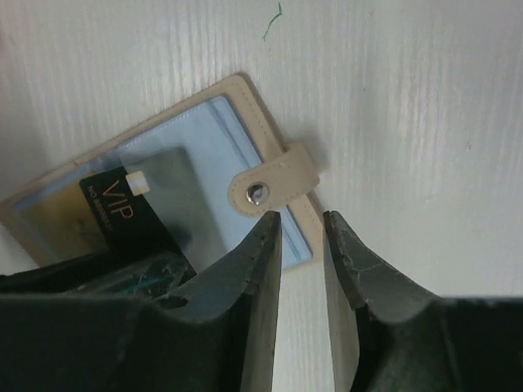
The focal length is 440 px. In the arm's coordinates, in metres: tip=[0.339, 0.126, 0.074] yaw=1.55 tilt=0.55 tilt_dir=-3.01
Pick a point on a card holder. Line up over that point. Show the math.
Card holder: at (255, 177)
Spot straight below the gripper: (314, 159)
Offset right in the picture ≈ -0.023 m
Offset up in the picture ≈ 0.000 m
Picture right, in the arm's axes = (cos(yaw), sin(yaw)) = (cos(1.55), sin(1.55)) = (0.021, 1.000)
Picture up, in the arm's axes = (-sin(yaw), cos(yaw)) = (-1.000, 0.021)
Move = offset right × picture right + offset up × picture up = -0.023 × (0.021, 1.000) + 0.000 × (-1.000, 0.021) = (0.000, -0.023) m
New position = tip + move = (0.339, 0.126) + (0.000, -0.023) = (0.339, 0.103) m
Length of the move = √(0.000² + (-0.023)²) = 0.023 m
Lined up already (within 0.02 m)? 0.023 ≥ 0.02, so no
